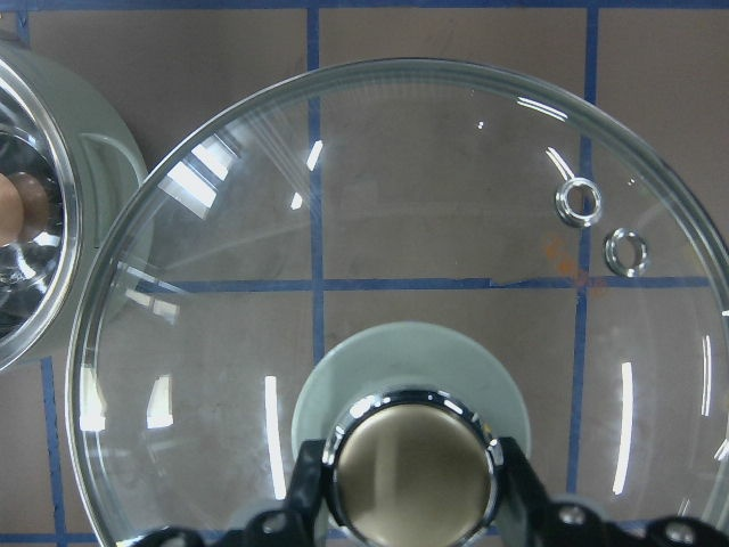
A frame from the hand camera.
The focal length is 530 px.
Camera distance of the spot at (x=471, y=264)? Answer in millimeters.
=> ~450 mm
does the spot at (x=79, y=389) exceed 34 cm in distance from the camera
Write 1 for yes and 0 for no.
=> 0
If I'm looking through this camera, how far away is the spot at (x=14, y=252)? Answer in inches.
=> ~15.9 in
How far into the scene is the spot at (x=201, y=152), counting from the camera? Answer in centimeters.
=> ~19.6 cm
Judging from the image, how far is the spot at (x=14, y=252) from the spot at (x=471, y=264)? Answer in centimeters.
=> ~36.3 cm
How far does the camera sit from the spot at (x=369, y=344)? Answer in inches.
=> ~5.8 in
